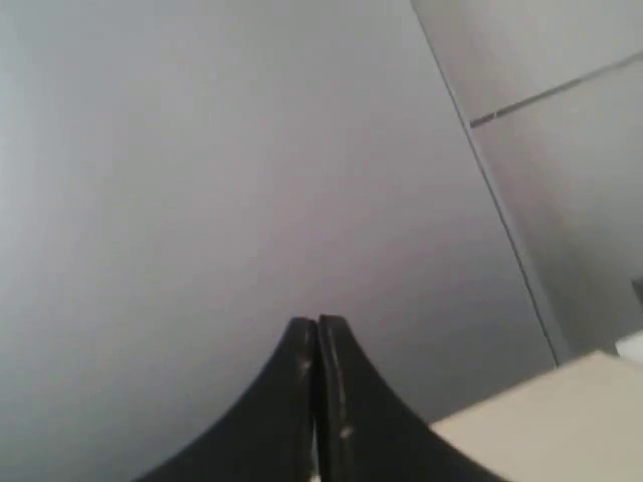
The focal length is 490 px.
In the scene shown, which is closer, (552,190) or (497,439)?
(497,439)

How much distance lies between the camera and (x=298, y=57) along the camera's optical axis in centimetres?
85.0

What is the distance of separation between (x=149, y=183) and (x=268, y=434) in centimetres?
79.7

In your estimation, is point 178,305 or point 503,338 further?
point 503,338

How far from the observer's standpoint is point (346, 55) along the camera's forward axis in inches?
33.88

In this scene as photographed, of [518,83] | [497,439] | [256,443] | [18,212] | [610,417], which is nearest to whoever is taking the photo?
[256,443]

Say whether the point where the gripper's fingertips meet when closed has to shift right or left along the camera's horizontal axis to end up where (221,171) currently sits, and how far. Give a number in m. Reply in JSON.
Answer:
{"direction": "left", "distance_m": 0.163}

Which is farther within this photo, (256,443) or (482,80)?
(482,80)

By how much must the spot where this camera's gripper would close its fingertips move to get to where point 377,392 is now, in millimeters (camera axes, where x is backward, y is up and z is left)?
(37, 3, -10)

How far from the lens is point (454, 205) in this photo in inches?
34.59

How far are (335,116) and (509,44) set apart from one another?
33.2 centimetres

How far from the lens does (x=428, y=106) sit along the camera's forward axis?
2.873 ft

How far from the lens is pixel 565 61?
32.67 inches

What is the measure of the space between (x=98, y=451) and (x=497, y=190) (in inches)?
32.15

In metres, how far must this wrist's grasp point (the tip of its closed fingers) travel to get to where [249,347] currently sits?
0.744

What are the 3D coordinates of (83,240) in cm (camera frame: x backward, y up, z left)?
(-79.9, -3.3, 37.8)

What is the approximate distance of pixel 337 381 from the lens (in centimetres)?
8.6

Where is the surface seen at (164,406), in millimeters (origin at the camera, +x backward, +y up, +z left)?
(-815, -305, 254)

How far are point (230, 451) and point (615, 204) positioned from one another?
0.931m

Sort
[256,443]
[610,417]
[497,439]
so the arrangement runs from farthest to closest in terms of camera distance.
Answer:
[497,439] > [610,417] > [256,443]

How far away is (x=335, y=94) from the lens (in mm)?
855

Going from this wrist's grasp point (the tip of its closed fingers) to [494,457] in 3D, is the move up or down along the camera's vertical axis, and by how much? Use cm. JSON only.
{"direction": "down", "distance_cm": 23.1}

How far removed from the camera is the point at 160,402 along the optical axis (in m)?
0.814

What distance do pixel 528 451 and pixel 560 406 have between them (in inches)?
3.46

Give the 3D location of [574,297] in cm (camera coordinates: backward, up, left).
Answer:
(-92.0, -14.4, -46.8)

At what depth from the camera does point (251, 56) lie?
0.841 metres

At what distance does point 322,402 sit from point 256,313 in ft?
2.472
